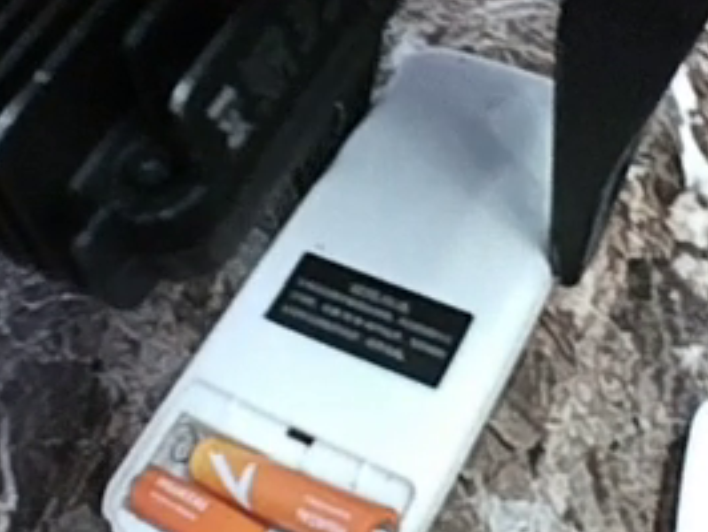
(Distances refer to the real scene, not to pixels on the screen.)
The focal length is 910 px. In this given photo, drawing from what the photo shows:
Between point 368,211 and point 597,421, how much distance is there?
63mm

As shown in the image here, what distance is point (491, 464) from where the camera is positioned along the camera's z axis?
174mm

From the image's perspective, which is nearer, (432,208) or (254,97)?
(254,97)

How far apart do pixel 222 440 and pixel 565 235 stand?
0.073 m

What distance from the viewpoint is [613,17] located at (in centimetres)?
12.1

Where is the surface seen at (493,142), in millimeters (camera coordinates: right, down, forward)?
(29, -26, 190)

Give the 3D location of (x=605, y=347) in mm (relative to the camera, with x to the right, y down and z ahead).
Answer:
(52, 17, 184)

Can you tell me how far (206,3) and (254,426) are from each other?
10.2 centimetres

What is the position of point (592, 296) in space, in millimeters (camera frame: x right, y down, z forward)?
(50, 7, 190)

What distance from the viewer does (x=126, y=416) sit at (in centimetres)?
18.8

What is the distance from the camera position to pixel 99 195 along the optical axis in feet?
0.258

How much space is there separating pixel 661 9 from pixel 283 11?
6.1cm

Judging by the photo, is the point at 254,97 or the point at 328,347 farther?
the point at 328,347

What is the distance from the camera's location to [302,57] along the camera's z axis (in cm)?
8.7

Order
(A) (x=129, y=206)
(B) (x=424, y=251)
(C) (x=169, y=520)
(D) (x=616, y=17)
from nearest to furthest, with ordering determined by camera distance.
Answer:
1. (A) (x=129, y=206)
2. (D) (x=616, y=17)
3. (C) (x=169, y=520)
4. (B) (x=424, y=251)

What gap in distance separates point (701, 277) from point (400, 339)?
0.232 ft

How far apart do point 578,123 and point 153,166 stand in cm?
8.2

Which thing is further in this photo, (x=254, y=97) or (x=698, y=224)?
(x=698, y=224)

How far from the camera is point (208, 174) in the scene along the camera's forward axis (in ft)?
0.258

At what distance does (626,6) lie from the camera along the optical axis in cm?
11.9

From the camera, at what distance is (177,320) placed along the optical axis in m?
0.198

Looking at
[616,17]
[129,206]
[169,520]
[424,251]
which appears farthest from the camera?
[424,251]

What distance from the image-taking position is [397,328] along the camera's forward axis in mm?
170
